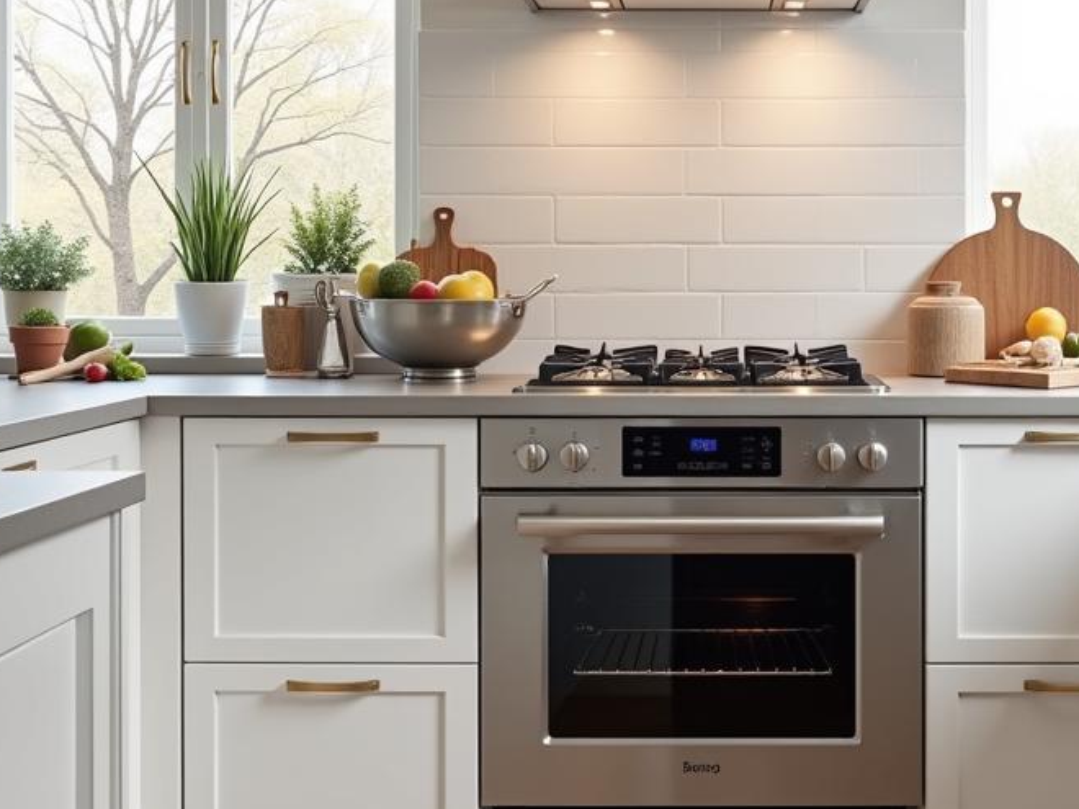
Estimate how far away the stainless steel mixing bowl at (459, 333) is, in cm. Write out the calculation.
Endpoints: (340, 300), (554, 284)
True size ≈ 39.5 cm
Size in the image = sqrt((554 - 340)^2 + (300 - 284)^2) = 215 px
Focal length ≈ 1480 px
Distance = focal length * true size / size in the image = 1480 * 39.5 / 215 = 271.9 cm
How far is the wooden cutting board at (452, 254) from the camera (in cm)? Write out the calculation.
Endpoints: (431, 220), (497, 282)
True size ≈ 18.9 cm
Size in the image = sqrt((497 - 431)^2 + (282 - 220)^2) = 91 px
Distance = focal length * true size / size in the image = 1480 * 18.9 / 91 = 307.4 cm
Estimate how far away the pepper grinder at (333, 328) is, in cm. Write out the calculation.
Endpoints: (332, 277), (334, 379)
True size ≈ 20.1 cm
Size in the image = sqrt((334 - 332)^2 + (379 - 277)^2) = 102 px
Distance = focal length * true size / size in the image = 1480 * 20.1 / 102 = 291.6 cm
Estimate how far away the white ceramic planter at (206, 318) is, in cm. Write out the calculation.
Endpoints: (210, 282), (210, 356)
True size ≈ 15.6 cm
Size in the image = 356 - 282 = 74 px
Distance = focal length * true size / size in the image = 1480 * 15.6 / 74 = 312.0 cm
